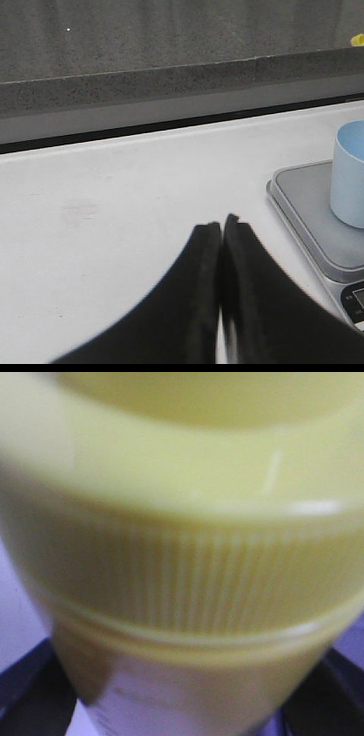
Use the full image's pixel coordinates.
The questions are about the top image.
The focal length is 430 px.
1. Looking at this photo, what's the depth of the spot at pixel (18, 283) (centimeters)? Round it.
41 centimeters or so.
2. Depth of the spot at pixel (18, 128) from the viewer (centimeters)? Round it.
Its depth is about 56 centimeters.
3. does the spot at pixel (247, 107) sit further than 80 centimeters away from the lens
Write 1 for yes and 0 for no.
0
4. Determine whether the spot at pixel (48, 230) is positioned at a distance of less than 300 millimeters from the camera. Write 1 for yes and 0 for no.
0
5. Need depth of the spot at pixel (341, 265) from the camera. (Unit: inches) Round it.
It's roughly 15 inches from the lens.
